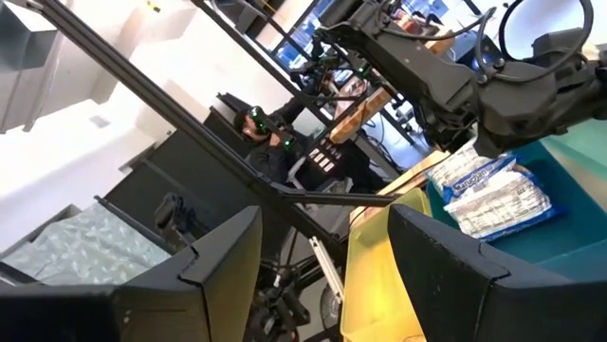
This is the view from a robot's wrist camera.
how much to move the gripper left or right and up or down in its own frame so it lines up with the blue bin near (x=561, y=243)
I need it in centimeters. right: 31.3 cm, down: 16.6 cm
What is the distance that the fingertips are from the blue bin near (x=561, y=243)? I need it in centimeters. 42.2 cm
